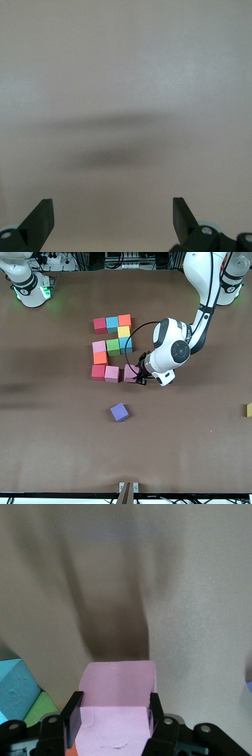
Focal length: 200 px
Tell me the distance from the viewpoint to the pink block at <117, 714>. Report lengths in inches. Answer in JSON.
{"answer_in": 5.6}

Tell me the distance from the viewpoint to point <91, 644>. Report lengths in inches. Answer in JSON.
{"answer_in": 9.2}

Tell me the distance from the viewpoint to point <46, 653>. Report lengths in inches. Answer in JSON.
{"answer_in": 9.8}

Tell me the distance from the viewpoint to point <92, 725>. Report lengths in inches. Answer in JSON.
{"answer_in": 5.8}

Tell me the distance from the viewpoint to point <183, 614>. Report lengths in inches. Answer in JSON.
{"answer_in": 7.8}

Tell me the distance from the viewpoint to point <38, 675>. Report lengths in inches. Answer in JSON.
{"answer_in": 10.7}

In this picture, how far from the camera is point <135, 728> (inches)? Answer in JSON.
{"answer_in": 5.7}

